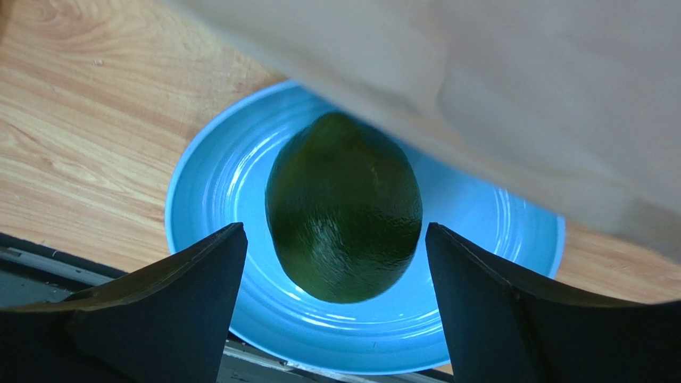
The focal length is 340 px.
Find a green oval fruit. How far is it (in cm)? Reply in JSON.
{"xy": [343, 209], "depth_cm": 12.3}
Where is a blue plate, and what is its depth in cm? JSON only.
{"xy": [376, 336], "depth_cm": 23.5}
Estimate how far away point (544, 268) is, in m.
0.171
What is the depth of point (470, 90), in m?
0.154
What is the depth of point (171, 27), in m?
0.150
